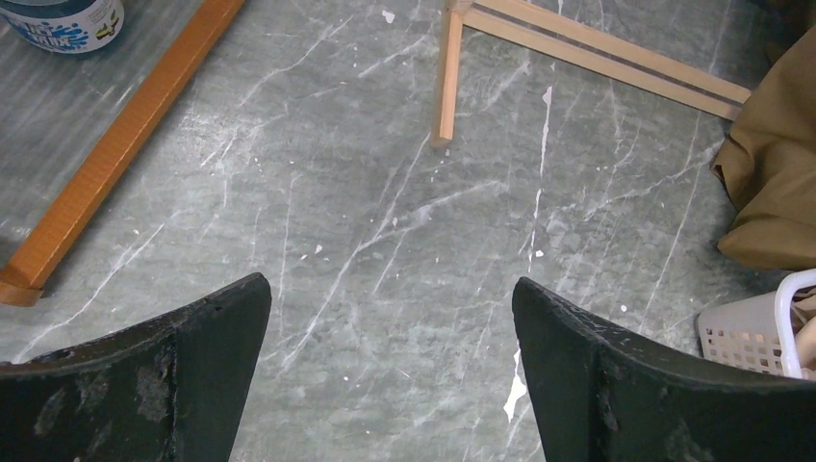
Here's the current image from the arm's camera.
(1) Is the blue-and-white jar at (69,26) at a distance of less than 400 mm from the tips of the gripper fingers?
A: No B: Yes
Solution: B: Yes
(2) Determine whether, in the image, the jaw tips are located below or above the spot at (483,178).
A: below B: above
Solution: A: below
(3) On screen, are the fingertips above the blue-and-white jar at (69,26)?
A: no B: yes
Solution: A: no
